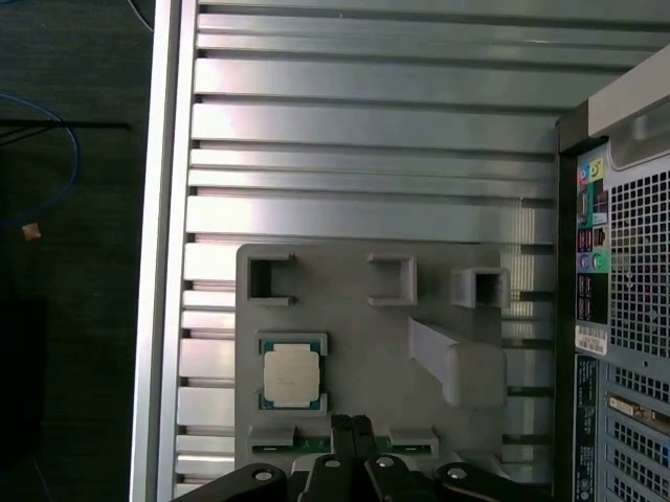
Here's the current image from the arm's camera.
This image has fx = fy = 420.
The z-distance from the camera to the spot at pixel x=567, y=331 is 0.33 m.
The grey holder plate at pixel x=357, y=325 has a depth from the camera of 0.34 m.
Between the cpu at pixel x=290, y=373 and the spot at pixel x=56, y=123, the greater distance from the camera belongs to the spot at pixel x=56, y=123.
